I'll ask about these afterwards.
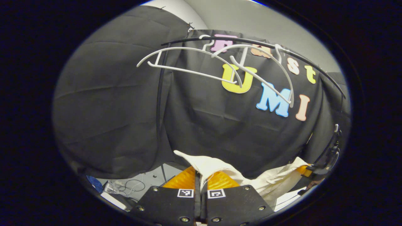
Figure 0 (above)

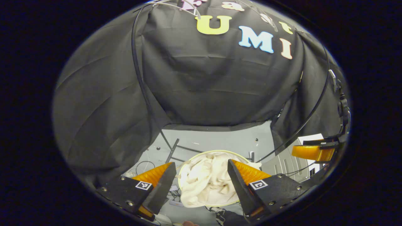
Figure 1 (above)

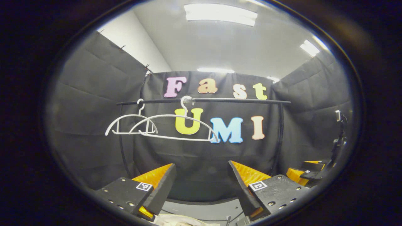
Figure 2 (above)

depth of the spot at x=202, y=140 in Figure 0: 109.7cm
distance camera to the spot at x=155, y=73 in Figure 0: 84.0cm
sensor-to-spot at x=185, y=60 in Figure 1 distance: 78.6cm
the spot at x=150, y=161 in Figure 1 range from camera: 97.4cm
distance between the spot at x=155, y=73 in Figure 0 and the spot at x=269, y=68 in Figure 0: 117.1cm
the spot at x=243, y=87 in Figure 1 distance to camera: 93.7cm
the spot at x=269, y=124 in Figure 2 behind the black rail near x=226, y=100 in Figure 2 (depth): 61.6cm
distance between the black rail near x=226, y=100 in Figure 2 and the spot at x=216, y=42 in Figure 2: 239.6cm
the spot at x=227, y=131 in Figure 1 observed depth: 132.3cm
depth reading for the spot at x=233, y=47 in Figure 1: 67.2cm
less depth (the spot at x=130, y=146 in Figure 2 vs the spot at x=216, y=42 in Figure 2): The spot at x=130, y=146 in Figure 2
